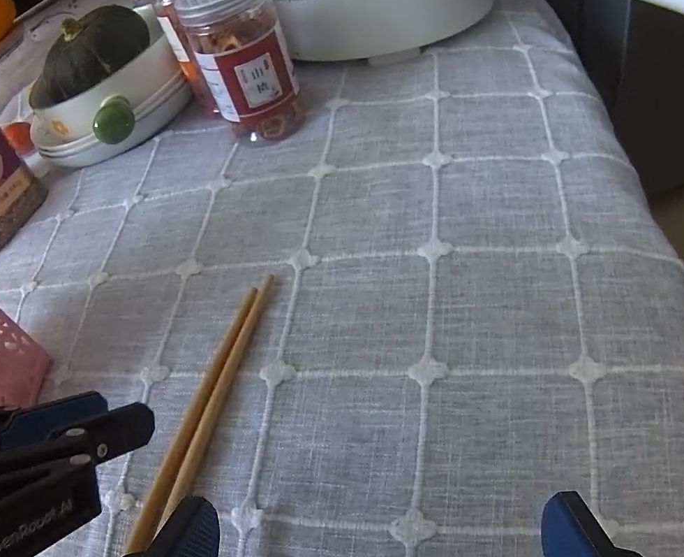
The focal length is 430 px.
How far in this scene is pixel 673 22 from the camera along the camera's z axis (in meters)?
0.39

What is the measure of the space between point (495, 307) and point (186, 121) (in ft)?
0.99

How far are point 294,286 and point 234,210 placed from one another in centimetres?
8.3

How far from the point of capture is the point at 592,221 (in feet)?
0.83

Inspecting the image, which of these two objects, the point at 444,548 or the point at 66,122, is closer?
the point at 444,548

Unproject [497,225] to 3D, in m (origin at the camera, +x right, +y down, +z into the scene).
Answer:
(0.083, -0.030, 0.268)

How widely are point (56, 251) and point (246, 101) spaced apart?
0.602 feet

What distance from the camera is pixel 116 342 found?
11.17 inches

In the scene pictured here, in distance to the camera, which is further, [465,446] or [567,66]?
[567,66]

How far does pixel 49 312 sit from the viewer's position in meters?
0.32

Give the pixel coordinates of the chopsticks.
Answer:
(211, 403)

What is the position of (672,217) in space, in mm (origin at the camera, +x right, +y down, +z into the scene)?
(447, -99, 597)

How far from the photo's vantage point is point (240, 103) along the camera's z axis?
33.1 centimetres

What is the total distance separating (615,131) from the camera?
0.48 m

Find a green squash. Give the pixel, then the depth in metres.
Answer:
[108, 102], 0.346 metres

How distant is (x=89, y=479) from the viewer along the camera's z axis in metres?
0.12

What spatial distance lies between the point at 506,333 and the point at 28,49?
1.824 ft

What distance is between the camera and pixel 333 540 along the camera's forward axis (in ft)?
0.62

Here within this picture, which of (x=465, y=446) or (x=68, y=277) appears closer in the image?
(x=465, y=446)
